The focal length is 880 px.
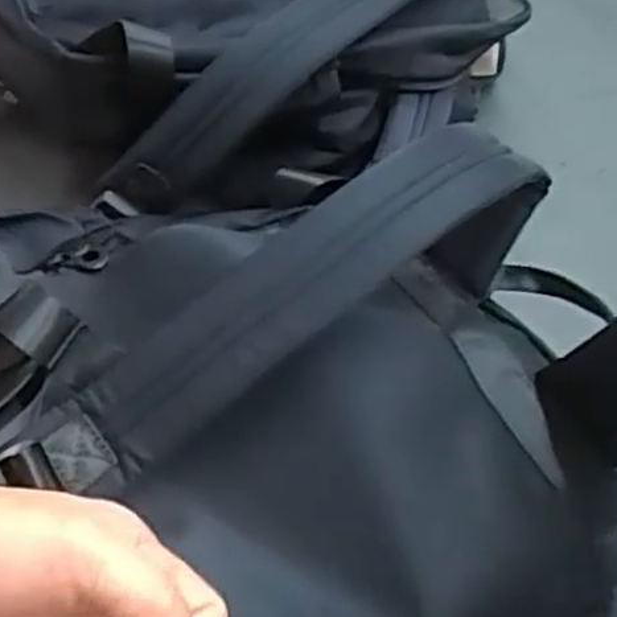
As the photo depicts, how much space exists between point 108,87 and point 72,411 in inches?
8.71

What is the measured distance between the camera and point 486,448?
415 mm

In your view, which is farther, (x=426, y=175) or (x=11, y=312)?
(x=426, y=175)

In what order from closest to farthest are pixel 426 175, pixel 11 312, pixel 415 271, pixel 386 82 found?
1. pixel 11 312
2. pixel 426 175
3. pixel 415 271
4. pixel 386 82

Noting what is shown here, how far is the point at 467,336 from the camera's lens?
45.1cm

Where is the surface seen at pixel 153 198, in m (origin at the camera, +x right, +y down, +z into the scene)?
(-0.094, -0.067, 0.529)

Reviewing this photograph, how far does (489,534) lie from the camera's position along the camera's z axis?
15.43 inches

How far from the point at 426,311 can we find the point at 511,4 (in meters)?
0.275

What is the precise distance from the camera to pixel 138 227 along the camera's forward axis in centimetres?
48.6

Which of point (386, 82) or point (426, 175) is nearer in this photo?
point (426, 175)

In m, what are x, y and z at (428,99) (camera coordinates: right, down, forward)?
(0.080, -0.140, 0.586)

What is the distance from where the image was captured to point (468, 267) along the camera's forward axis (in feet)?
1.567

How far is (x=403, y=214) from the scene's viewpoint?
40.8cm

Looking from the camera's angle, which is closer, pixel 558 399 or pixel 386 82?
pixel 558 399

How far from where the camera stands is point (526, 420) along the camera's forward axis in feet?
1.400

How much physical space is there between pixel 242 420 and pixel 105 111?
241 mm

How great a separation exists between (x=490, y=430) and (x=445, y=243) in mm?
102

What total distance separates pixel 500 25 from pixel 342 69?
0.450 feet

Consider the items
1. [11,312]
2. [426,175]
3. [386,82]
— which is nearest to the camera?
[11,312]

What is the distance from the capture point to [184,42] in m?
0.490

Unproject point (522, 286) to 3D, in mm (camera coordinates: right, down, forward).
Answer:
(117, -14, 503)

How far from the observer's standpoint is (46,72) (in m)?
0.526

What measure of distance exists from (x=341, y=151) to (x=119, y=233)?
0.156 metres
